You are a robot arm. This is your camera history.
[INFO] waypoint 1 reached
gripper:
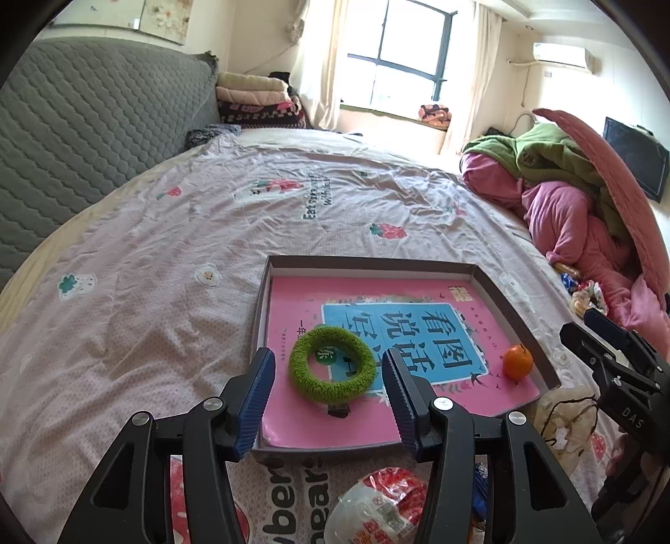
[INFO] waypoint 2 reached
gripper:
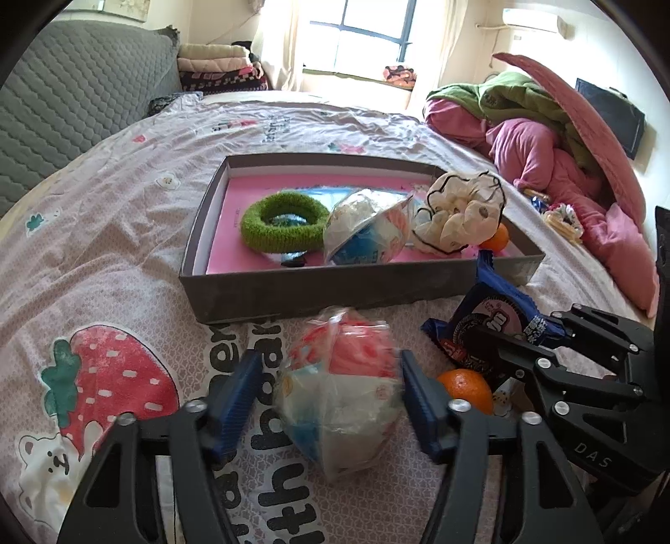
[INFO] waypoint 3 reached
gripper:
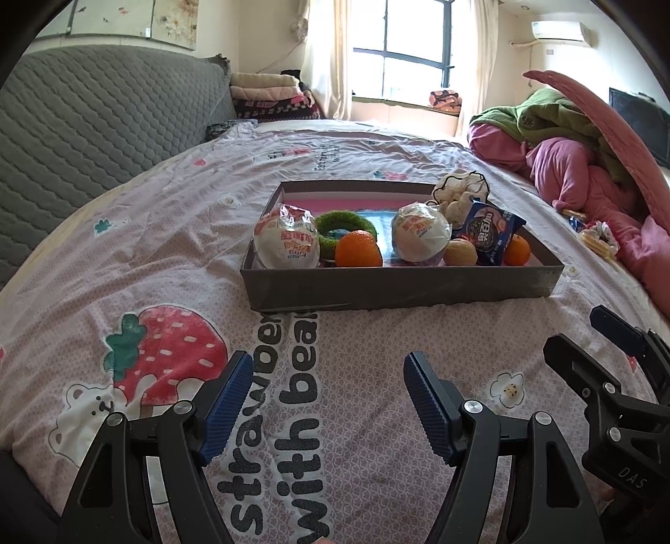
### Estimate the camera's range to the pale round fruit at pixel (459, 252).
8 inches or so.

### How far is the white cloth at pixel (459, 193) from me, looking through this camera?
Somewhere near 11 inches.

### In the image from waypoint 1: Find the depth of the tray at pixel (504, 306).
It's roughly 11 inches from the lens.

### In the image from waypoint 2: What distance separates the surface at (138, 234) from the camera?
Approximately 7 inches.

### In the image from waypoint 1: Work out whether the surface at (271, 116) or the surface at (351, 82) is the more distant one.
The farther one is the surface at (351, 82).

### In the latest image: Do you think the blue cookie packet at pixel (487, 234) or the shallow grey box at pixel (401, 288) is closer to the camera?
The nearer one is the shallow grey box.

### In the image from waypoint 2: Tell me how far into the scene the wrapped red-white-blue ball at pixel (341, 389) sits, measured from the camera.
The camera is 3 inches from the wrapped red-white-blue ball at pixel (341, 389).

